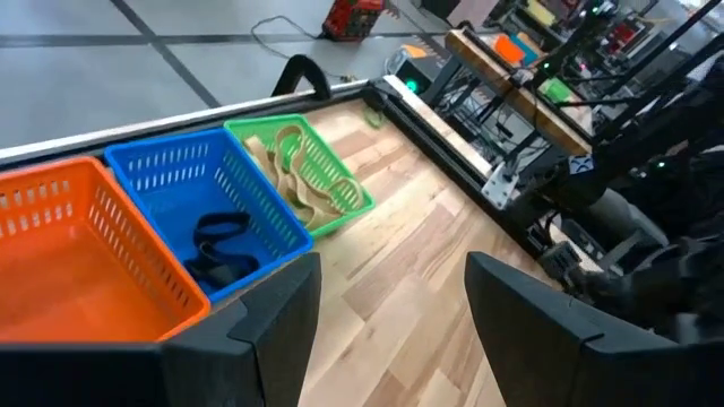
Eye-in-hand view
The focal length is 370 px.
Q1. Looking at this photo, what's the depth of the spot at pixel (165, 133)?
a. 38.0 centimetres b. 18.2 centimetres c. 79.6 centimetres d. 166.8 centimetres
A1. a. 38.0 centimetres

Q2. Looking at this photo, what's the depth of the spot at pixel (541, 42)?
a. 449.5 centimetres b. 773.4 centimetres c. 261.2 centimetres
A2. c. 261.2 centimetres

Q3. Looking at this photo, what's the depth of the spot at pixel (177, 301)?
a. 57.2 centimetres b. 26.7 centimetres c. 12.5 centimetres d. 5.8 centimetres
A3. b. 26.7 centimetres

